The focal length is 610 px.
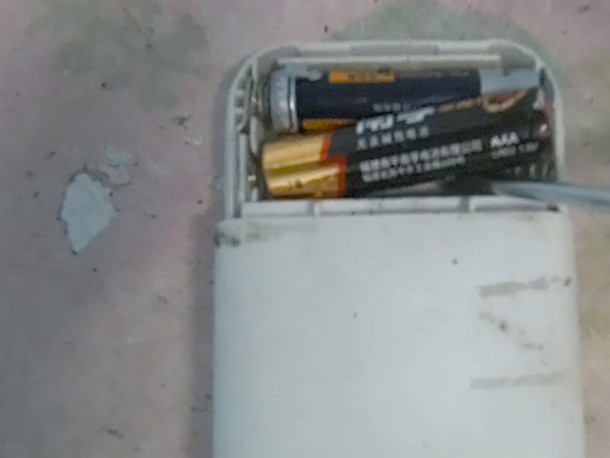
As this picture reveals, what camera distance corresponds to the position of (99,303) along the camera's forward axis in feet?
0.359

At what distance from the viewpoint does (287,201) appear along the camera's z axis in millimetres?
90

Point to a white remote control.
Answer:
(392, 440)

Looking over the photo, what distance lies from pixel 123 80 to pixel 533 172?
0.239 feet

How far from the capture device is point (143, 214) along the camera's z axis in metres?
0.111

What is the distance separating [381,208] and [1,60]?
76 mm

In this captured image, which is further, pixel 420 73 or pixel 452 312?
pixel 420 73

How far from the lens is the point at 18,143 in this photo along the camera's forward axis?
0.118 metres

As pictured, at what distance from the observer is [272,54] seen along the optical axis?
112 millimetres

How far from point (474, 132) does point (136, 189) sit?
58 mm

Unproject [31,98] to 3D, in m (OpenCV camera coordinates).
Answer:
(-0.046, -0.020, 0.120)

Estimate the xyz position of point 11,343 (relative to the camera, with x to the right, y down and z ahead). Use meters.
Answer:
(-0.048, 0.019, 0.111)

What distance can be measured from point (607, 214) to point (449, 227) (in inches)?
1.27

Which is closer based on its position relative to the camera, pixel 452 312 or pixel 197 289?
pixel 452 312

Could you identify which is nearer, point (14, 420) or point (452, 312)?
point (452, 312)

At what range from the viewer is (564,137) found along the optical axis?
0.100m

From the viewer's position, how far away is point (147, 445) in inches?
4.04

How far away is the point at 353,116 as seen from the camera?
0.332ft
